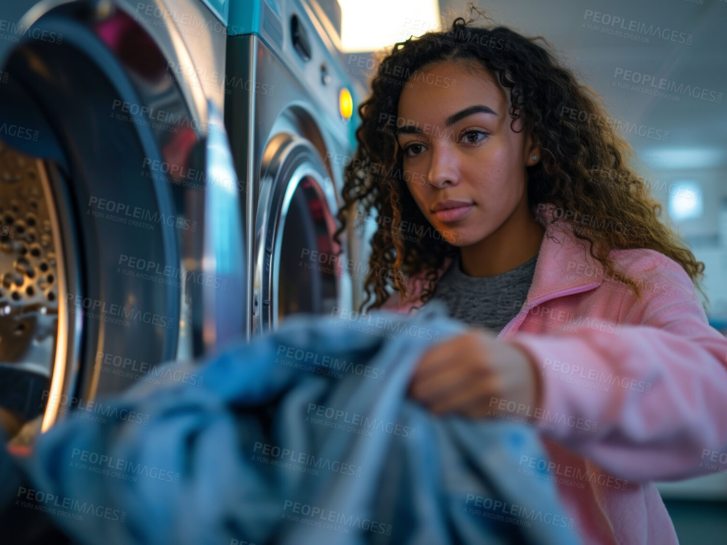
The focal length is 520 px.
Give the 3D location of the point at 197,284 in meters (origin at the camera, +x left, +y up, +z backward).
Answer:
(0.22, -0.02, -0.69)

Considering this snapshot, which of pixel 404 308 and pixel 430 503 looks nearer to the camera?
pixel 430 503

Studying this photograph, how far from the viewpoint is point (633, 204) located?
86 cm

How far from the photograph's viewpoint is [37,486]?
0.33 meters

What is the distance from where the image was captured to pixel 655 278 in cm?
62

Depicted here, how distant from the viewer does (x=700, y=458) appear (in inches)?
17.3

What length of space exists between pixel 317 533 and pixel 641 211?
79 cm

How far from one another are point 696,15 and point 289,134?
1.56 m

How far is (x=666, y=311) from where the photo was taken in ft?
1.82

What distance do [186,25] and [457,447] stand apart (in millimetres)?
641

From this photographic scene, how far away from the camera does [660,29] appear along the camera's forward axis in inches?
71.4

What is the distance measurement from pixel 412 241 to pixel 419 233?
0.02 m

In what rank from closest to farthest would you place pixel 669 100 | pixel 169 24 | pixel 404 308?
pixel 169 24
pixel 404 308
pixel 669 100

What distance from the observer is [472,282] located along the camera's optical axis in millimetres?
876

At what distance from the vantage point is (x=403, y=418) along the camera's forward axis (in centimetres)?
32

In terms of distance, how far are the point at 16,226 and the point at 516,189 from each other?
713 millimetres

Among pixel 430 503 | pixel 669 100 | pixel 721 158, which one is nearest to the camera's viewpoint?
pixel 430 503

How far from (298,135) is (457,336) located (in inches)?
32.1

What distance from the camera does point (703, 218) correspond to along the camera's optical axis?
3.67m

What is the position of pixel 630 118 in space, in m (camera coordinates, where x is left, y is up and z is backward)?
(-1.44, 0.83, -2.79)

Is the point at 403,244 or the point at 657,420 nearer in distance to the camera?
the point at 657,420

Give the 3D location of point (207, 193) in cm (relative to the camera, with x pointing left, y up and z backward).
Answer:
(21, 11, -69)

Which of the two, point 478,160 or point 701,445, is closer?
point 701,445
